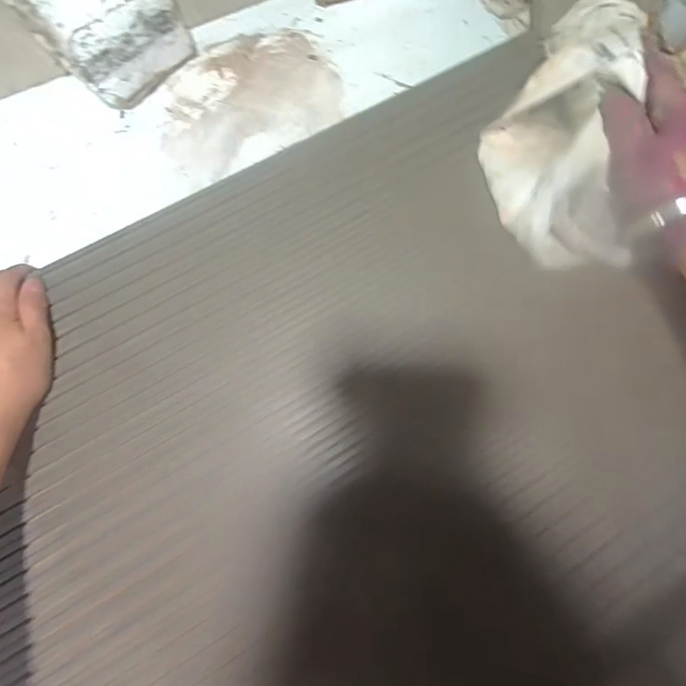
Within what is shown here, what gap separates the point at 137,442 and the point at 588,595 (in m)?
0.353

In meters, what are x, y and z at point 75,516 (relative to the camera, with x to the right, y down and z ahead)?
(-0.202, 0.128, 0.328)

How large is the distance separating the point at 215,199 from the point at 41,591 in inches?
12.91

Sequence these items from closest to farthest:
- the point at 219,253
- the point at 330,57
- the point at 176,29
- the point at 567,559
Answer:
the point at 567,559
the point at 219,253
the point at 176,29
the point at 330,57

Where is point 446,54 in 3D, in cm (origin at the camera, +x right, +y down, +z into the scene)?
(12.8, -36.0, 48.0)

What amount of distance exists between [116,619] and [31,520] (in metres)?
0.097

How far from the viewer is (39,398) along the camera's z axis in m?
0.327

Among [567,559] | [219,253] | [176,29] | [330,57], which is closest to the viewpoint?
[567,559]

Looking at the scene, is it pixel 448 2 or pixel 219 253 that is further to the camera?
pixel 448 2

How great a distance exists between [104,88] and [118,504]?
0.411m

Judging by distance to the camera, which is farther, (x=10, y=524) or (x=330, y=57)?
(x=330, y=57)

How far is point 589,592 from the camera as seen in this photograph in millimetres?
310

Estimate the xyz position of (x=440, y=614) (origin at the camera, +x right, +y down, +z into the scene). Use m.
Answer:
(0.070, 0.191, 0.316)

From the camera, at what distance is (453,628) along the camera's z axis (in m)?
0.310

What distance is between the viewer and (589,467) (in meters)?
0.336

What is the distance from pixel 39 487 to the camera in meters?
0.332

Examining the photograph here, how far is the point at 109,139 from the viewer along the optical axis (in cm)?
45.2

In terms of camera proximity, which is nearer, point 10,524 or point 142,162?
point 10,524

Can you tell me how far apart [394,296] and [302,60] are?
338mm

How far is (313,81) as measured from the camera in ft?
1.535

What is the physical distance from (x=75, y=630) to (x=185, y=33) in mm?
568

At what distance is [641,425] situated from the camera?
343mm

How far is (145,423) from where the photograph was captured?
0.344 meters
